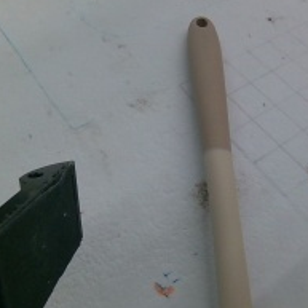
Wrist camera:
Kindly provide the distance between the spot at pixel 122,112 and the wooden spoon seen at 219,161. Use centimetres. Return JSON.
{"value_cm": 6.8}

How much distance separates the camera from the spot at pixel 27,37 in centimetres? Return JSON.
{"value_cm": 25.5}

Check if the spot at pixel 122,112 is closer to camera than the spot at pixel 203,219. Return JSON.
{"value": false}

depth of the wooden spoon seen at 219,161
Use centimetres. Return JSON.
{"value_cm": 18.0}

Distance of the spot at pixel 182,34 from camera < 20cm? Return JSON.
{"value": false}

Which is closest to the camera between the spot at pixel 307,63 and the spot at pixel 7,291? Return JSON.
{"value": "spot at pixel 7,291"}

Checking: how far is the spot at pixel 51,174 from my camera right now in centimetres? Return JSON.
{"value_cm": 9.4}

